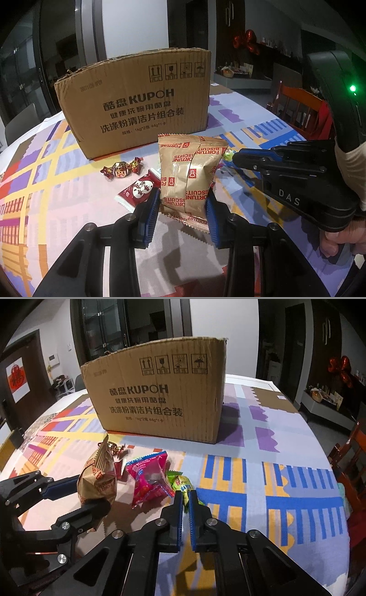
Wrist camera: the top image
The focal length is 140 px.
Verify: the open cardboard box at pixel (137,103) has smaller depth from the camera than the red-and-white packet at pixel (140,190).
No

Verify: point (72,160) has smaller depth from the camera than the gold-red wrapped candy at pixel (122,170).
No

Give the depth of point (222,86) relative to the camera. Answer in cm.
47.7

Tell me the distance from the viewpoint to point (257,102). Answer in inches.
83.0

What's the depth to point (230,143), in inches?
9.4

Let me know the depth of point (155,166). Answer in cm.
20.6

